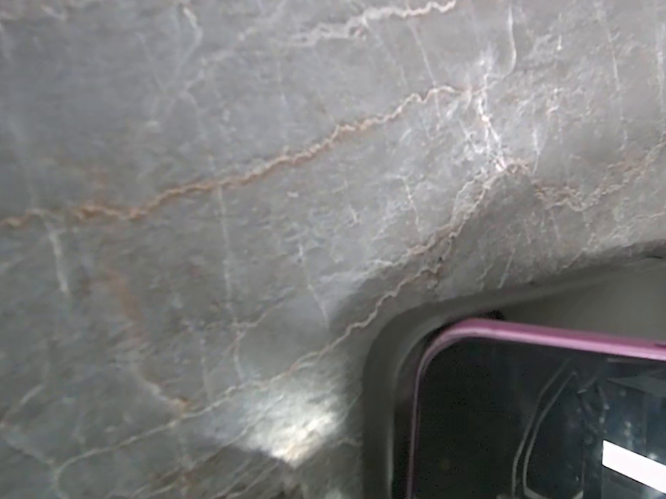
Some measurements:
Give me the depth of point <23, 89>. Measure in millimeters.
75
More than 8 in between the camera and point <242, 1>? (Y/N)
N
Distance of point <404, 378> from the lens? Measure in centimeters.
9.8
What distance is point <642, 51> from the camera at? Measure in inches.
5.4
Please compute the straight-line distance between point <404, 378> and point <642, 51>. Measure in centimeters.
12.2
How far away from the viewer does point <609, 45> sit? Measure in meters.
0.130
